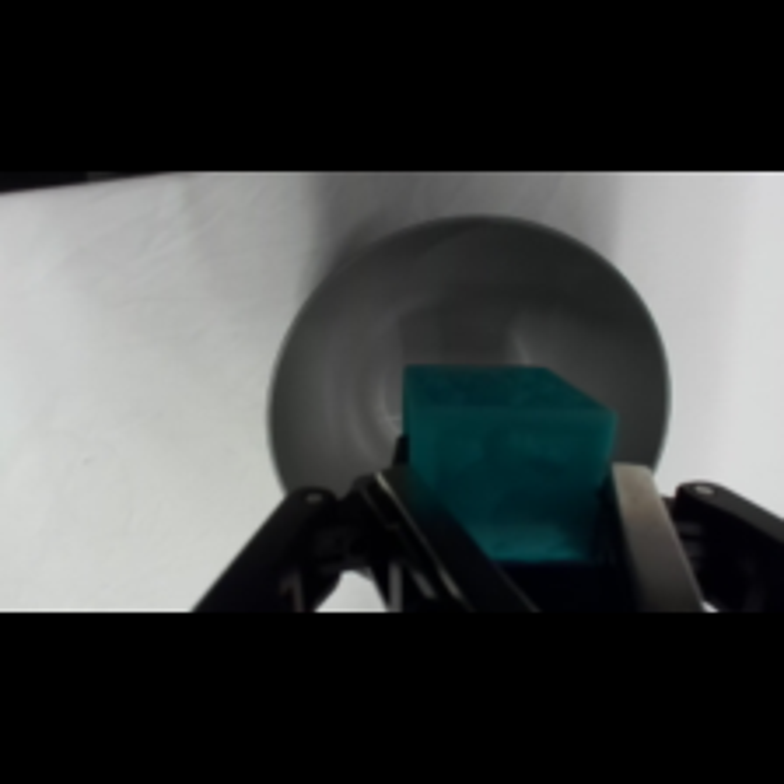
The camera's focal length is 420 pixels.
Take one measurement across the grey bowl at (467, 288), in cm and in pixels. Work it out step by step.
True size ~ 16.2 cm
Opposite edges: (279, 365), (655, 335)
Size in the image = sqrt((655 - 279)**2 + (365 - 335)**2) = 377 px
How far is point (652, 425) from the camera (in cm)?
18.9
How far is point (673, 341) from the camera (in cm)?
24.0
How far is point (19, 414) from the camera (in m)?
0.244
